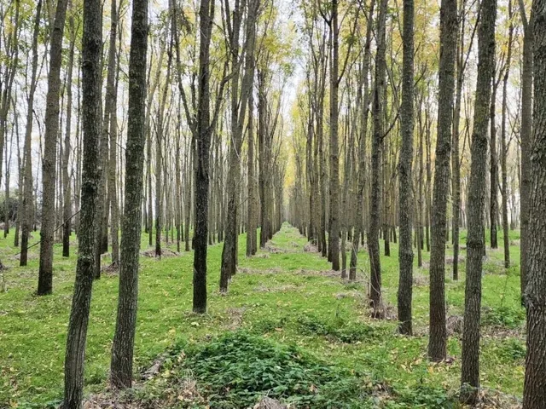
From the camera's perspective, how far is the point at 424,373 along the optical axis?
15.1ft

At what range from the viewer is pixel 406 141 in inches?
239

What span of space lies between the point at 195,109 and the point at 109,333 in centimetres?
455

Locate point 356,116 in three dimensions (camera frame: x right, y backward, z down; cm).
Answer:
(262, -1249, -278)

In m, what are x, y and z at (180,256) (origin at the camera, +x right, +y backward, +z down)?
(-4.22, -18.09, 2.35)

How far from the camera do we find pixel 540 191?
8.73 feet

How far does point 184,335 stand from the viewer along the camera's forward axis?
6.37 m

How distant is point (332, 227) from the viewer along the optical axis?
12.9 meters

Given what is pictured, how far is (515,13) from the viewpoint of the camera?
408 inches

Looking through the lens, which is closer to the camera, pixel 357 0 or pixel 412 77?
pixel 412 77

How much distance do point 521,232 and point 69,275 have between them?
39.3 feet

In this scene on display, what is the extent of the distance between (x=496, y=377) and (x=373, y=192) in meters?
4.01

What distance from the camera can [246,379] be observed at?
4.14 m

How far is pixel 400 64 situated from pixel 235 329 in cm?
1268

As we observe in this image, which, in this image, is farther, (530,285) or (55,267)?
(55,267)

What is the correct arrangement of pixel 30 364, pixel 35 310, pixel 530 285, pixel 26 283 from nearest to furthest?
pixel 530 285 < pixel 30 364 < pixel 35 310 < pixel 26 283

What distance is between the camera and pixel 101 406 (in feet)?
12.0

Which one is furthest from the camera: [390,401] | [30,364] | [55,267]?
[55,267]

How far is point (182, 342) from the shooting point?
546 cm

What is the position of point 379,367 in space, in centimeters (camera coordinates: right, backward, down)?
(127, -476, 196)

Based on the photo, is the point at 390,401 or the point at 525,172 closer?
the point at 390,401

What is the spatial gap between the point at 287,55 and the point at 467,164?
2033 cm

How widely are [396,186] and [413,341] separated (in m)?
24.3
